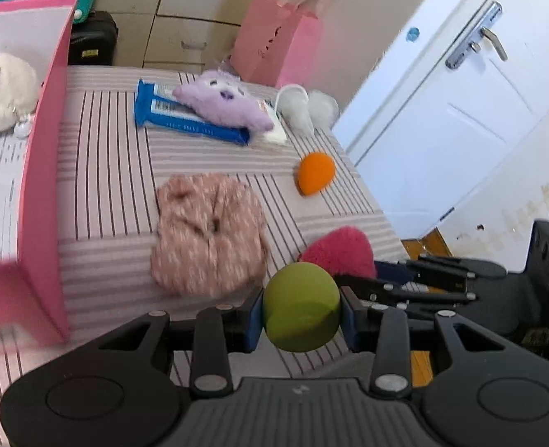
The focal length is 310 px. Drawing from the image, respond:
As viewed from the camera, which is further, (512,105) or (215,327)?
(512,105)

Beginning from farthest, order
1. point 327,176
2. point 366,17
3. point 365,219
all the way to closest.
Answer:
point 366,17
point 365,219
point 327,176

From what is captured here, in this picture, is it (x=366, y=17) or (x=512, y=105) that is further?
(x=512, y=105)

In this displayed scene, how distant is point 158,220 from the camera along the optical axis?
0.236 meters

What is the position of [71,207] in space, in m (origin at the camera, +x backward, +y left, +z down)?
(-0.205, 0.161, -0.012)

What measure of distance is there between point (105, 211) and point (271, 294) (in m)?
0.163

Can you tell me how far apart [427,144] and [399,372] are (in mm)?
924

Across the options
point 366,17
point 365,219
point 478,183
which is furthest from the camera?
point 478,183

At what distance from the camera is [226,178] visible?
255 mm

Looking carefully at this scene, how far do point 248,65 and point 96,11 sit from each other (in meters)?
0.527

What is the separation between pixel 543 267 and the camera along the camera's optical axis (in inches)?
6.15

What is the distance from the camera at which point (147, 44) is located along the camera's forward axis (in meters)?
0.880

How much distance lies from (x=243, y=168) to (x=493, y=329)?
267 millimetres

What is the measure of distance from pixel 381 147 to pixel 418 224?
721 millimetres

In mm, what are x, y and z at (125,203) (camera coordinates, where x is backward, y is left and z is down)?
(-231, 122, -16)

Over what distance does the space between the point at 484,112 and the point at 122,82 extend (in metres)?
0.971

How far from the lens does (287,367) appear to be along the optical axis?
208 mm

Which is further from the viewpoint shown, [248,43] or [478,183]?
[478,183]

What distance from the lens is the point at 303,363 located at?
0.215 m

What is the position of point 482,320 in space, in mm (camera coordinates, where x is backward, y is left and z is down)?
(-155, -130, 62)

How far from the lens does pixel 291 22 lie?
0.651 metres

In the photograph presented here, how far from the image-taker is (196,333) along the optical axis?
90 millimetres

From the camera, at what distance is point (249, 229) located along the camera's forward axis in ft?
0.713
